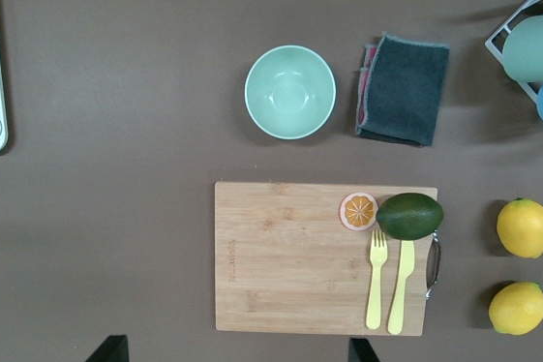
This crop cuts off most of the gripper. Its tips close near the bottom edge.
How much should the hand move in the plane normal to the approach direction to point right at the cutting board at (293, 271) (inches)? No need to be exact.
2 right / 3 down
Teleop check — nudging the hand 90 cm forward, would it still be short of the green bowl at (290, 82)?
no
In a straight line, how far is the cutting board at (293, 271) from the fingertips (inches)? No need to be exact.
16
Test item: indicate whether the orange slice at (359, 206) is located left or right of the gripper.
right
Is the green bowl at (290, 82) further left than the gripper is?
no
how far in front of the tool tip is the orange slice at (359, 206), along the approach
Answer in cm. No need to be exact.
39
